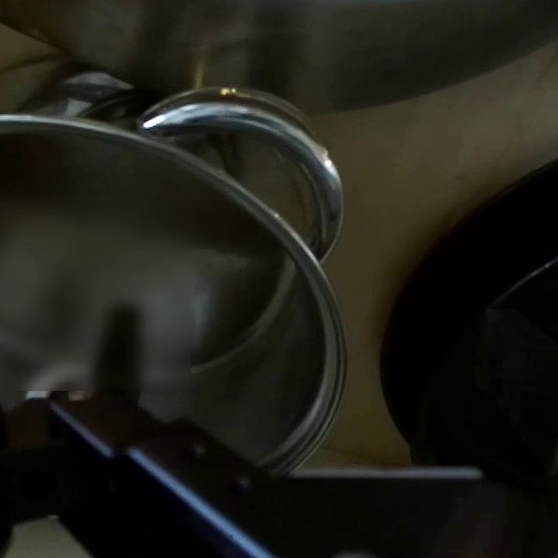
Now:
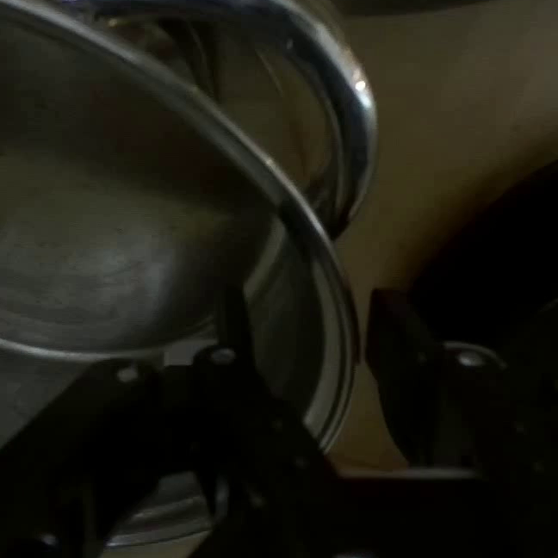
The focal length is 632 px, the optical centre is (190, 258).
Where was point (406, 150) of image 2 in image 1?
[380, 199]
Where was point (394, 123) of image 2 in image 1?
[368, 182]
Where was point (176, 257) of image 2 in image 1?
[214, 292]
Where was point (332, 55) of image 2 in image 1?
[309, 149]
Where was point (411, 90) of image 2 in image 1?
[378, 156]
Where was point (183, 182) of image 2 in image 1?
[216, 233]
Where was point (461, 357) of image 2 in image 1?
on the gripper
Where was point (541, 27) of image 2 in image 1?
[464, 107]
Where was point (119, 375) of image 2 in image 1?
on the gripper
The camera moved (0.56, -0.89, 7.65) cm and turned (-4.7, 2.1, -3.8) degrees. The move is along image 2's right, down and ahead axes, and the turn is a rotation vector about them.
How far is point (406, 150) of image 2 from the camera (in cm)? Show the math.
In image 1: (380, 199)
Lens distortion: small
With the camera's turn undone = (380, 199) rotated by (4.7, -2.1, 3.8) degrees = (362, 159)
Shift in x = 362 - 406 = -44 px
Pixels from centre = 362 - 190 = 172 px
Depth = (focal length * move right - pixels from centre * move ahead) / shift = (632 * 0.56 - 172 * 7.65) / (-44) = (353.92 - 1315.8) / (-44) = -961.88 / (-44) = 21.9 cm
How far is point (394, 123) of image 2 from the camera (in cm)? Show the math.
In image 1: (368, 182)
Lens distortion: small
With the camera's turn undone = (368, 182) rotated by (4.7, -2.1, 3.8) degrees = (352, 141)
Shift in x = 352 - 394 = -42 px
Pixels from centre = 352 - 190 = 162 px
Depth = (focal length * move right - pixels from centre * move ahead) / shift = (632 * 0.56 - 162 * 7.65) / (-42) = (353.92 - 1239.3) / (-42) = -885.38 / (-42) = 21.1 cm
